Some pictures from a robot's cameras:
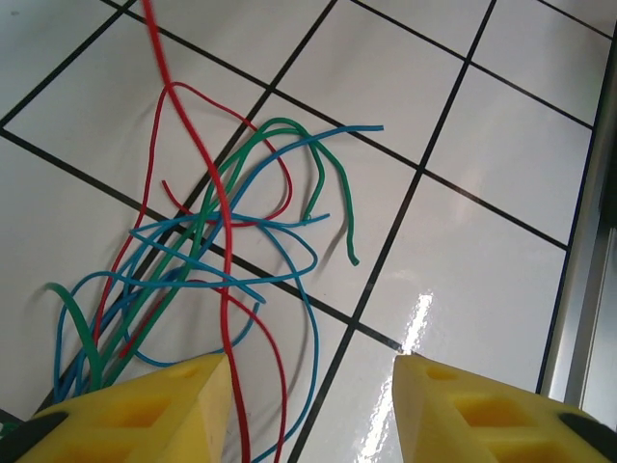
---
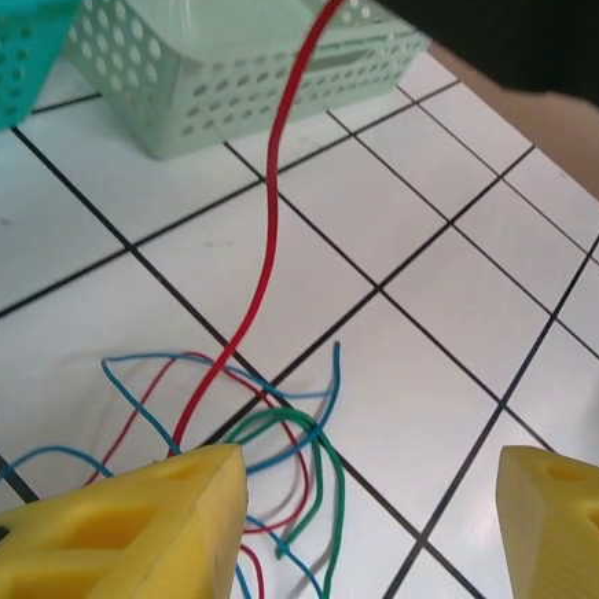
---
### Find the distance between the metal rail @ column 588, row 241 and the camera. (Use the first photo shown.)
22.6 cm

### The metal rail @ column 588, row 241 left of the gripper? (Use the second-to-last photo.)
no

